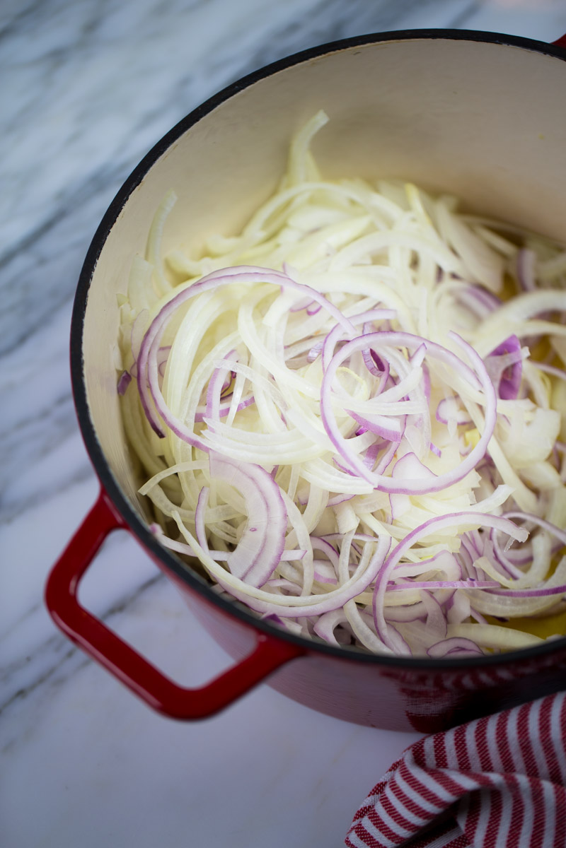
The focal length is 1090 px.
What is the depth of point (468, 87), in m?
0.58
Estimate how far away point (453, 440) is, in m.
0.58
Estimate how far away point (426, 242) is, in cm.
61.4
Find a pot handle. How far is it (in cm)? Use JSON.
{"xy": [124, 652], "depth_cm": 43.8}
